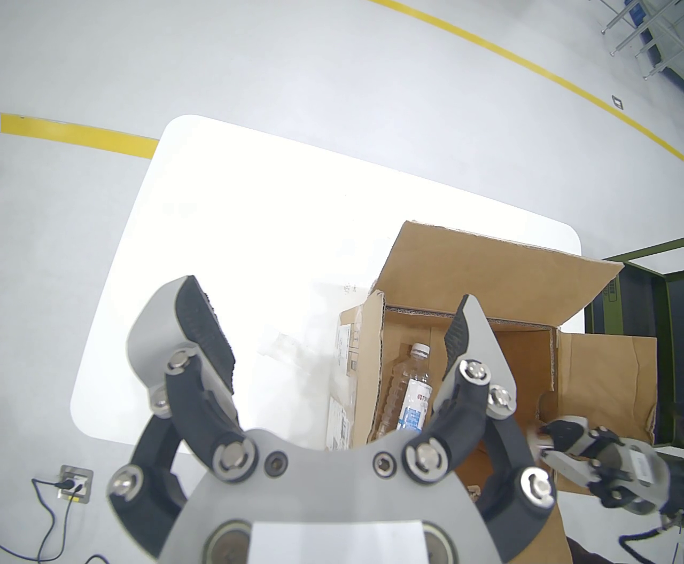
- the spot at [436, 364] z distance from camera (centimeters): 48.5
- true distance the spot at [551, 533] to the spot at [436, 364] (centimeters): 27.4
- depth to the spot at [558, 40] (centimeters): 192.0
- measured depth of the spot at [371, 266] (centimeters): 50.3
